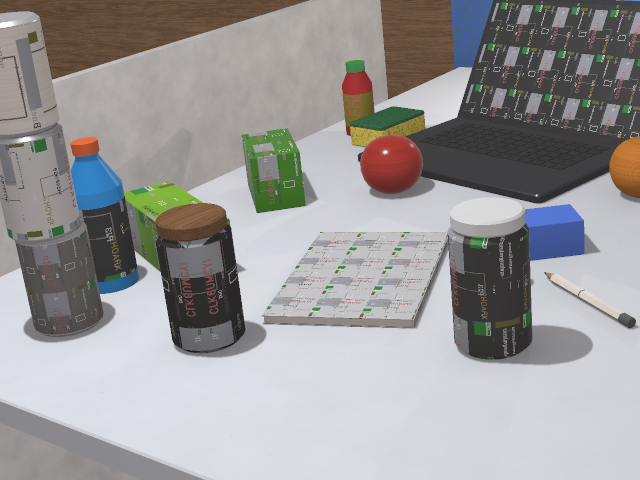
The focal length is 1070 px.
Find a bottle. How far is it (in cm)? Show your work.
Pixel: (356, 93)
Edges: (343, 98), (372, 96)
Size in pixels = √((372 − 343)² + (98 − 96)²) = 29 px
Real size ≈ 4.7 cm
Depth = focal length × real size ÷ size in pixels = 1070 × 4.7 ÷ 29 = 173.4 cm
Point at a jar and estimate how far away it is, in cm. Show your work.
Pixel: (490, 277)
Edges: (486, 198), (495, 359)
Size in pixels = √((495 − 486)² + (359 − 198)²) = 161 px
Real size ≈ 14.7 cm
Depth = focal length × real size ÷ size in pixels = 1070 × 14.7 ÷ 161 = 97.7 cm
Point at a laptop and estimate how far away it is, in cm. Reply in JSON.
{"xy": [542, 100], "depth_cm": 160.6}
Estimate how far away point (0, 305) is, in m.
1.221
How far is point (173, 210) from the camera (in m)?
1.053
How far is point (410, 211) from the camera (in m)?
1.370
